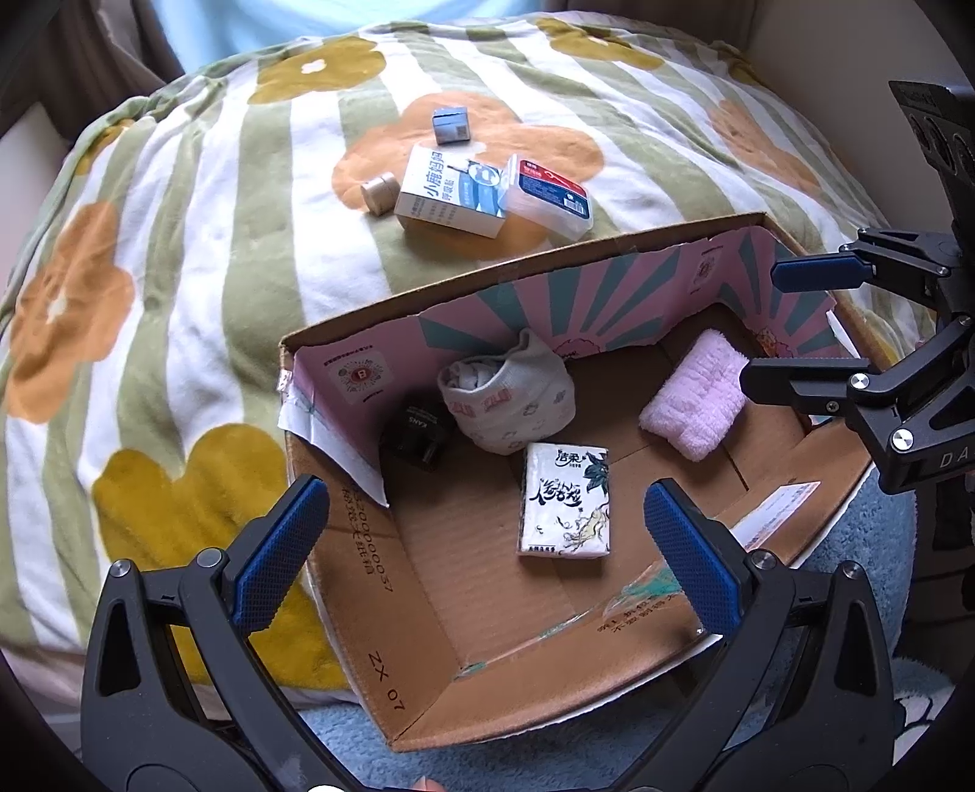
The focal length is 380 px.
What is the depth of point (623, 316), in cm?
22.2
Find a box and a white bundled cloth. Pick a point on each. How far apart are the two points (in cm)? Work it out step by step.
Box: pixel (451, 190), depth ≈ 26.5 cm
White bundled cloth: pixel (512, 399), depth ≈ 18.8 cm
Difference across the image ≈ 15.8 cm
Depth difference = 26.5 - 18.8 = 7.7 cm
Distance = sqrt(difference across the image^2 + depth difference^2) = sqrt(15.8^2 + 7.7^2) = 17.6 cm
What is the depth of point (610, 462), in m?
0.217
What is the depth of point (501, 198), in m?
0.271
